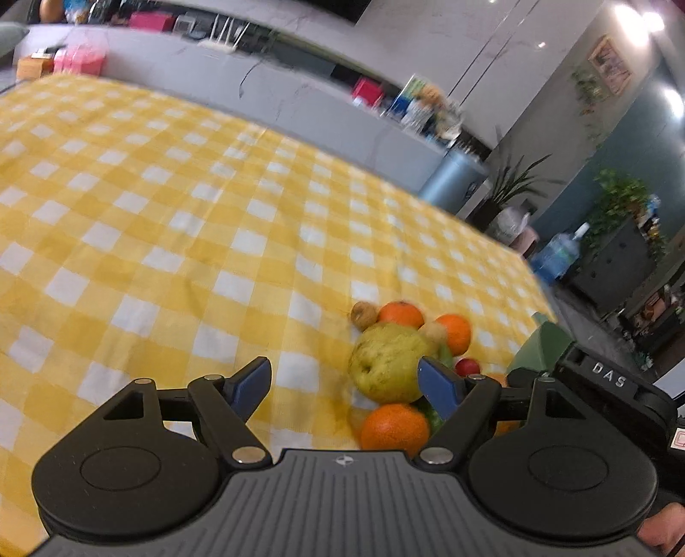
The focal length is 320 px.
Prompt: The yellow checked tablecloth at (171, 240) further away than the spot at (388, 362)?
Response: Yes

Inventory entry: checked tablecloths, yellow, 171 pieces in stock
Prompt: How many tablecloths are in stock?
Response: 171 pieces

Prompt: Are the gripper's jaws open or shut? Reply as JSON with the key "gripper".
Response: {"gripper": "open"}

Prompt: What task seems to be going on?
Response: The gripper seems to be reaching for one of the pieces of fruit on the table.

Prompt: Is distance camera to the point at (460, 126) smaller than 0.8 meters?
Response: No

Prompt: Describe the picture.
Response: A black gripper is held over a table with a yellow and white checked cloth, where a group of round orange, green and red fruits sits, with plants and various items in the background.

